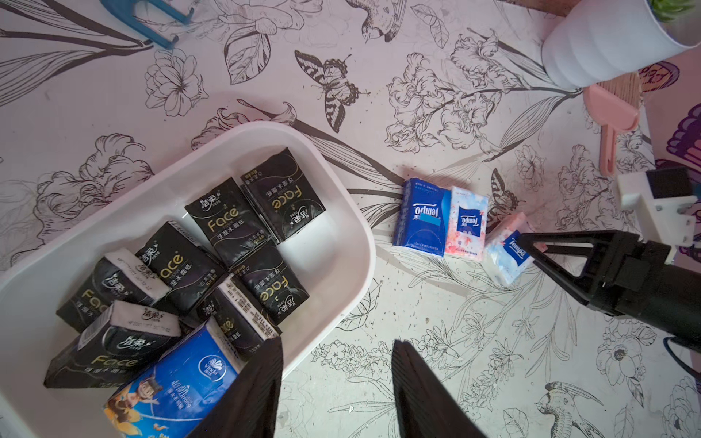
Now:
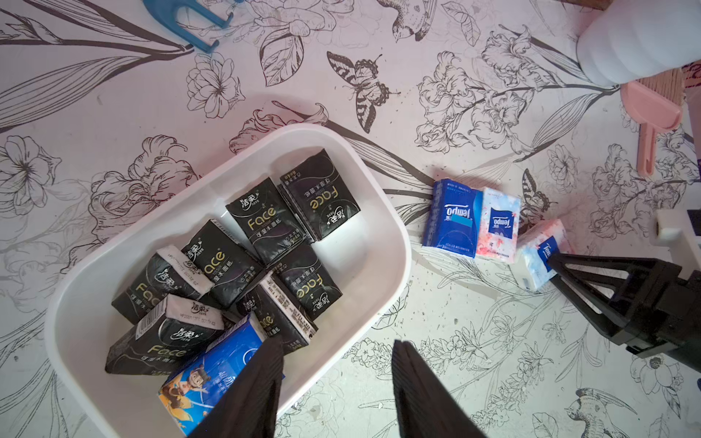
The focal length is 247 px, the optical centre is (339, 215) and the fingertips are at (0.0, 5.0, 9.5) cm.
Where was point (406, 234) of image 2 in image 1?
[371, 233]
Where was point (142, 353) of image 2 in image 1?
[85, 364]
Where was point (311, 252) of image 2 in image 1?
[276, 253]
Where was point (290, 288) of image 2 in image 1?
[253, 291]
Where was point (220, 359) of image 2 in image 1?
[173, 368]
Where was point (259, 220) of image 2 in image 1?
[220, 221]
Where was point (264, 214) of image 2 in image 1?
[226, 215]
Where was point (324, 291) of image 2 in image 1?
[289, 293]
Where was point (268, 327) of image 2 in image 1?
[228, 332]
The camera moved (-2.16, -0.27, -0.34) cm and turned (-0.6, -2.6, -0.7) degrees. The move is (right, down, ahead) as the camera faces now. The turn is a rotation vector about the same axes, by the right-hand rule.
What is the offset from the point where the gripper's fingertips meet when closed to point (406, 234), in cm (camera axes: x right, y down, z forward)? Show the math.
Same point in image 1: (371, 233)
Lens distortion: small
With the camera's turn undone = (371, 233) rotated by (0.6, 2.6, 0.7) degrees = (382, 231)
Parallax in x = 382 - 406 = -24 px
Pixels from centre = 382 - 339 = 43 px
Depth = (focal length * move right - pixels from centre * move ahead) / parallax = (247 * (-2.16) - 43 * (-0.34)) / (-24) = (-533.52 - (-14.62)) / (-24) = -518.9 / (-24) = 21.6 cm
Right of the camera ~ 6.0 cm
Down from the camera ~ 1.6 cm
From the fingertips = (right, down, depth) - fingertips = (6.0, 1.6, 21.6) - (0.0, 5.0, 9.5) = (6.0, -3.4, 12.1) cm
Between the fingers? no
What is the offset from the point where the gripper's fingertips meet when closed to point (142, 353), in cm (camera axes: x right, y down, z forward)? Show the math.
Same point in image 1: (85, 364)
Lens distortion: small
With the camera's turn undone = (85, 364) rotated by (0.6, 2.6, 0.7) degrees = (107, 351)
Parallax in x = 107 - 142 = -35 px
Pixels from centre = 107 - 339 = -232 px
Depth = (focal length * move right - pixels from centre * move ahead) / parallax = (247 * (-2.16) - (-232) * (-0.34)) / (-35) = (-533.52 - 78.88) / (-35) = -612.4 / (-35) = 17.5 cm
Right of the camera ~ -14.0 cm
Down from the camera ~ 9.3 cm
From the fingertips = (right, down, depth) - fingertips = (-14.0, 9.3, 17.5) - (0.0, 5.0, 9.5) = (-14.0, 4.3, 8.0) cm
Between the fingers? no
